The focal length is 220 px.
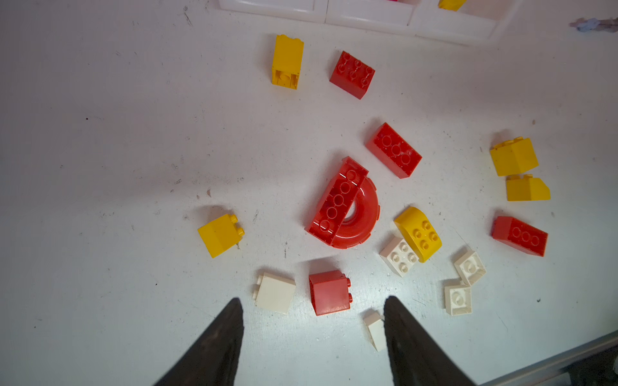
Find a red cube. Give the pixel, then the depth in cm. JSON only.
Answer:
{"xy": [329, 293], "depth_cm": 23.3}

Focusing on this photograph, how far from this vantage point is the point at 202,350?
0.224 ft

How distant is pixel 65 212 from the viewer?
0.730 ft

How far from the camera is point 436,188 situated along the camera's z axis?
0.30 m

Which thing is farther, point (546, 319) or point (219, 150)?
point (546, 319)

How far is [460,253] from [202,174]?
348 mm

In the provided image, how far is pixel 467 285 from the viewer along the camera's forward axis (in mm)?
285

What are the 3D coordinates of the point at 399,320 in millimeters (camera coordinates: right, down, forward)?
(32, 44, 78)

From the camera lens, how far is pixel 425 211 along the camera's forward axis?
0.963 feet

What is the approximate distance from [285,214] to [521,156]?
322 mm

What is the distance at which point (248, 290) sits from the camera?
9.76 inches

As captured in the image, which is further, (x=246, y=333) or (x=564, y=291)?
(x=564, y=291)

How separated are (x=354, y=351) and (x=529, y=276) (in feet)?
0.91

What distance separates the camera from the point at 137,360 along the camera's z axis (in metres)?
0.22

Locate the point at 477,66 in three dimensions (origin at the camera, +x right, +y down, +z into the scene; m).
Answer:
(0.251, -0.174, 0.324)

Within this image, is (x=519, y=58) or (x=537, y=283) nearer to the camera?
(x=537, y=283)

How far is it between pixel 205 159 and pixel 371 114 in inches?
8.50

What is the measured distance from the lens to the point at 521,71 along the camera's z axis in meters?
0.34

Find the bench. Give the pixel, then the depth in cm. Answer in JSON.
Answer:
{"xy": [117, 133], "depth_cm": 23.6}
